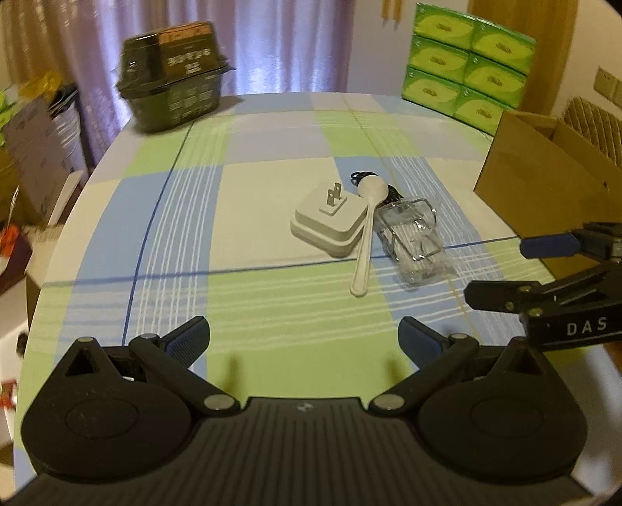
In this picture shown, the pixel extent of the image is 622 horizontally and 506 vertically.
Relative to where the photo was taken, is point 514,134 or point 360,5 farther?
point 360,5

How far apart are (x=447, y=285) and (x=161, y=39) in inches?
19.21

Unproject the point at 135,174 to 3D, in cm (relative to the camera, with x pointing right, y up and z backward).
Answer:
(-23.2, 10.1, -33.8)

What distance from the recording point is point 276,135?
1.355 feet

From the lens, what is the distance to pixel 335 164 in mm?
367

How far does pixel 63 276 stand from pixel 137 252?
9.4 cm

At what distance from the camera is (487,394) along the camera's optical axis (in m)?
0.06

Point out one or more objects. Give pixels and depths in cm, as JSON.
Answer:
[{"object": "matt white plastic plug adapter", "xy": [331, 225], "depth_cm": 25.2}, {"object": "woven checked tablecloth", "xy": [248, 187], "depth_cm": 32.6}, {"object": "smooth plastic spoon", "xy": [367, 230], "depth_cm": 26.5}]

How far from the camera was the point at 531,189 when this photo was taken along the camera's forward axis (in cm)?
26.0

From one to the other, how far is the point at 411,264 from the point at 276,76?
1.35 metres

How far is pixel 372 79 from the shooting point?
1.03 m

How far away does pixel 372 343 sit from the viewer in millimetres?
207

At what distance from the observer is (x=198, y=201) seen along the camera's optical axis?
30.5 centimetres

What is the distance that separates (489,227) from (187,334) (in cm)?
34.3

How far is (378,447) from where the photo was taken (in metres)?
0.05

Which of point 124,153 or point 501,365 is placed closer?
point 501,365

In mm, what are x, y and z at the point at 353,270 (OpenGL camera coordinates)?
(43, -19, -254)

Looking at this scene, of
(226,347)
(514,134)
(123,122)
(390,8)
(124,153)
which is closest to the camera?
(226,347)
